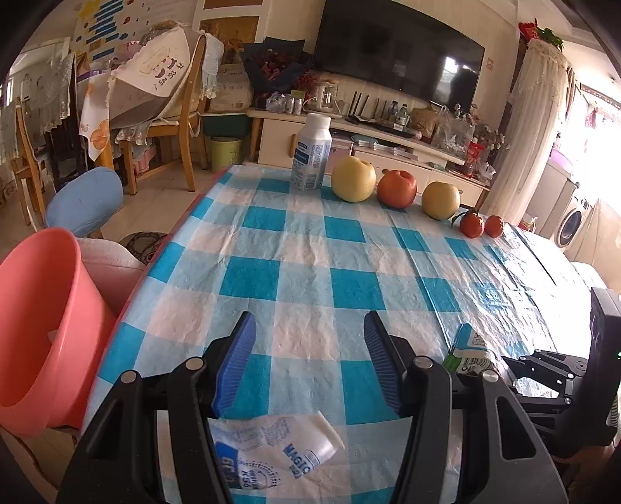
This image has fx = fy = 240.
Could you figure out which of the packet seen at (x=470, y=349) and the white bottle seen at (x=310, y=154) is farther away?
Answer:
My answer is the white bottle.
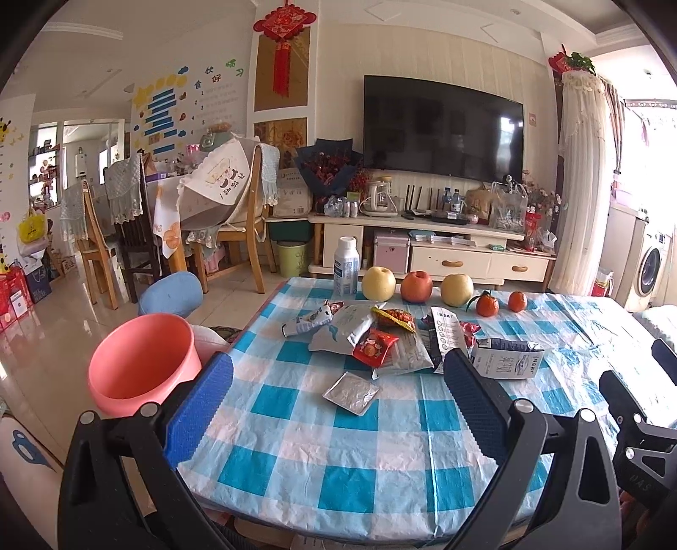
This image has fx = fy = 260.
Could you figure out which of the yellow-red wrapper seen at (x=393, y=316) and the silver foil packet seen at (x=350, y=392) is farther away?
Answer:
My answer is the yellow-red wrapper.
